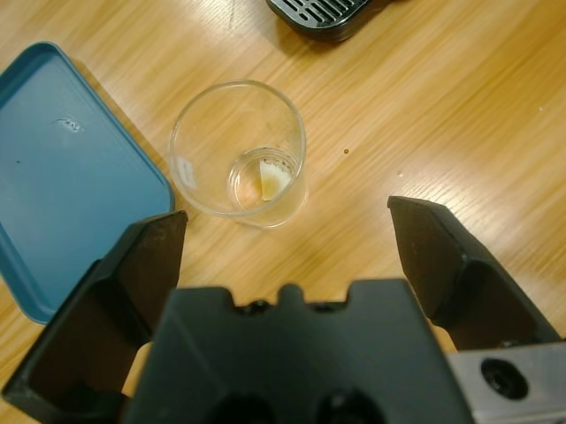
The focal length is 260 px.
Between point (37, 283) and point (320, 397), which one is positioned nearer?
point (320, 397)

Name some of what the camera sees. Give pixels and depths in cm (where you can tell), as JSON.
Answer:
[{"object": "tray", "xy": [62, 185], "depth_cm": 23.8}, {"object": "glass", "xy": [240, 155]}, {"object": "coffee", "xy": [270, 182], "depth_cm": 21.3}]

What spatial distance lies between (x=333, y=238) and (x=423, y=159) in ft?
0.297

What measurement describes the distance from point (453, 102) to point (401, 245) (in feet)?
0.519

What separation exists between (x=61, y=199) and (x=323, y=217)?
0.238 meters

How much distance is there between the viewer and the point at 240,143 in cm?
21.9

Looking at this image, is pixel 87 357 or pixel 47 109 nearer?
pixel 87 357

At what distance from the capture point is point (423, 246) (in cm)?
9.3

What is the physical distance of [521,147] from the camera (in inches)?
7.49

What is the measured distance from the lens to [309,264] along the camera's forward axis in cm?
20.3

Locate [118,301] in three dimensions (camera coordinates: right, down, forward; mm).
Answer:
(-48, 21, 74)

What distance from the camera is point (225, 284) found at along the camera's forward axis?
21.0 cm

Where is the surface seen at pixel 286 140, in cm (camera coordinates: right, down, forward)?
(-0.2, -7.1, 21.0)

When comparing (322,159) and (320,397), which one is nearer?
(320,397)

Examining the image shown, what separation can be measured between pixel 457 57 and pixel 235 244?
8.97 inches

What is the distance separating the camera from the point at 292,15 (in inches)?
7.66

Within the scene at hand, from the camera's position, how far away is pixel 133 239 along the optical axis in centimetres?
8.3

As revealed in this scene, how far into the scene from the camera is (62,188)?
0.238 metres
